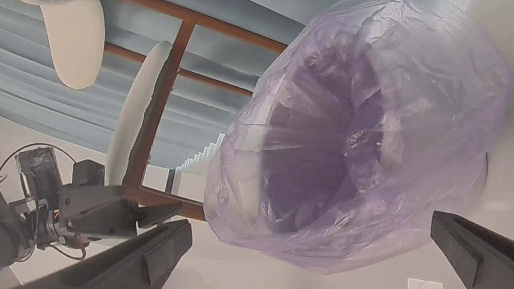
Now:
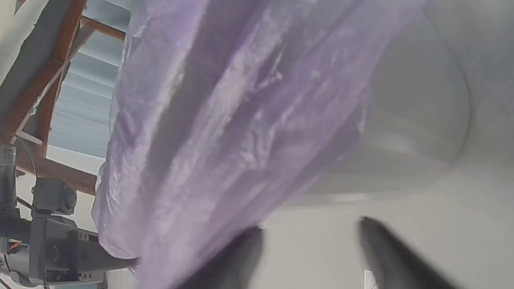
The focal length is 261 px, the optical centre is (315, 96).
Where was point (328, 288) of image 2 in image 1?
[385, 288]
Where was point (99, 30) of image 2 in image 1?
[181, 75]
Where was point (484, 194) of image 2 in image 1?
[493, 228]
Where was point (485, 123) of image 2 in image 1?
[498, 179]
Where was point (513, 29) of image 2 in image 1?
out of view
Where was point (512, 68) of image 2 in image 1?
out of view
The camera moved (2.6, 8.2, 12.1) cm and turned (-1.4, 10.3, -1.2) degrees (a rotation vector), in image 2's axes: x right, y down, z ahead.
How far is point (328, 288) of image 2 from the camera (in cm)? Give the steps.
Same point in image 1: (385, 288)
Lens distortion: too large to triangulate
Estimated depth ≈ 27.4 cm
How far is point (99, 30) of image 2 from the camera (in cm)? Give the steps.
Same point in image 1: (181, 75)
Lens distortion: too large to triangulate
Estimated depth ≈ 57.4 cm
